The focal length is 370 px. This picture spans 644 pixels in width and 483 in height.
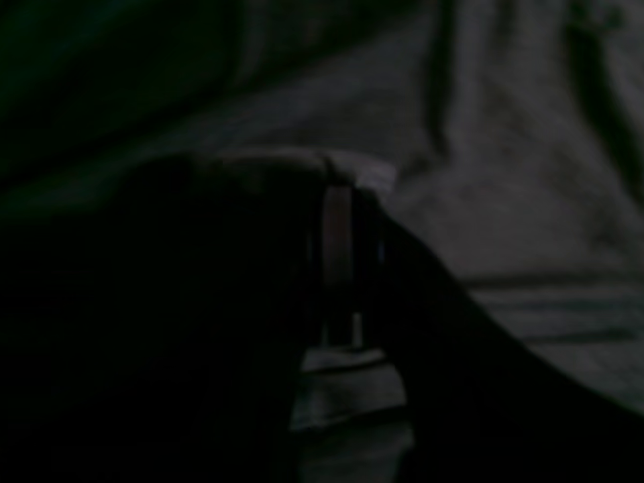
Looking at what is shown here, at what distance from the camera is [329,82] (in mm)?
163

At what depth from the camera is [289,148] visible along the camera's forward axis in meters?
0.155

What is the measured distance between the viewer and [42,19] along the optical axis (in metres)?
0.156

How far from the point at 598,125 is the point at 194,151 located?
18.3 centimetres

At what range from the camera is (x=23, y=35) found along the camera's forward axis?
156mm

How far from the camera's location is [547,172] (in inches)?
6.32

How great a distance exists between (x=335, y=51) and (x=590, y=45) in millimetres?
124

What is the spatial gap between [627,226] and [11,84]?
27.1cm

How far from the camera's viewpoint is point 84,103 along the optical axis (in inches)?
6.22

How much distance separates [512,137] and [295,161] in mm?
100

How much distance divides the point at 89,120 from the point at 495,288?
183 mm

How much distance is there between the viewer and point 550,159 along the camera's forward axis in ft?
0.529

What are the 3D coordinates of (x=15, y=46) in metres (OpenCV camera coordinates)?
(-0.121, -0.078, 0.155)

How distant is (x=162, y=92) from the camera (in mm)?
159

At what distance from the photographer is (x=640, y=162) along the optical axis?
0.163 m

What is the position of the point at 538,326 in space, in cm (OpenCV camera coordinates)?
(9.5, 3.7, 15.3)

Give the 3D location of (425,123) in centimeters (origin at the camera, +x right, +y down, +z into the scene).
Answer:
(4.7, -5.3, 16.1)

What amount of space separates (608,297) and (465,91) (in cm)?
11.4
